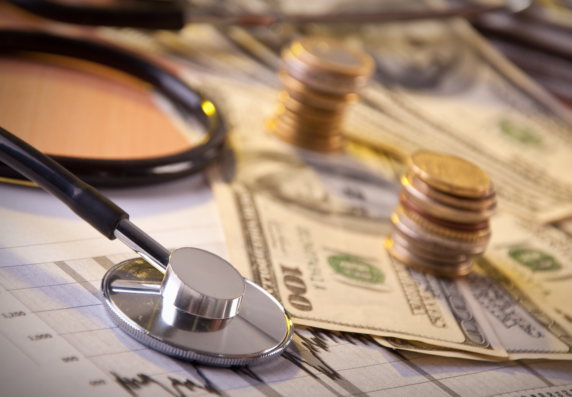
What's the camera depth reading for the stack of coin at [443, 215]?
23.9 cm
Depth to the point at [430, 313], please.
23.0 cm
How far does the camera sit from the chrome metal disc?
19.3 cm
